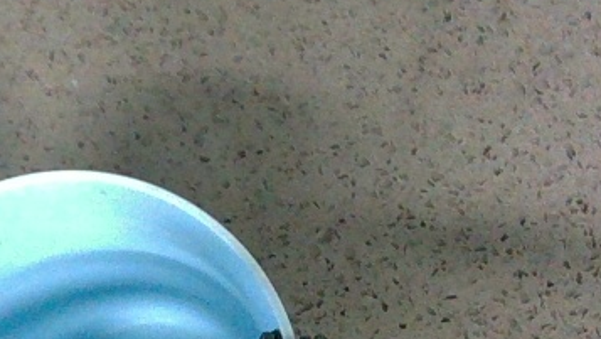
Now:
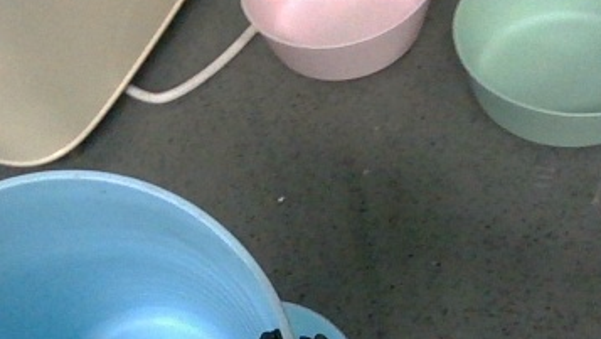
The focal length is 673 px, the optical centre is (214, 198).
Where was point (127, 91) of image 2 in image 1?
out of view
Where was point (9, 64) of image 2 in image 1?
out of view
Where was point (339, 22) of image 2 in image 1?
out of view
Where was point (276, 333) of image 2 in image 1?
on the gripper
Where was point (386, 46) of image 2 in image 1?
out of view
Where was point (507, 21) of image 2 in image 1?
out of view
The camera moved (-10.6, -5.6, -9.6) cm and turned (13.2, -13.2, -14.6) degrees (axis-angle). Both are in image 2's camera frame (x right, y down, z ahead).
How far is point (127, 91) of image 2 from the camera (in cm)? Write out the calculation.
Same point in image 1: out of view, so can't triangulate
Depth by eye ≈ 44.5 cm
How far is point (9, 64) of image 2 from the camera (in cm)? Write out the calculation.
Same point in image 1: out of view, so can't triangulate
Depth by eye ≈ 36.4 cm
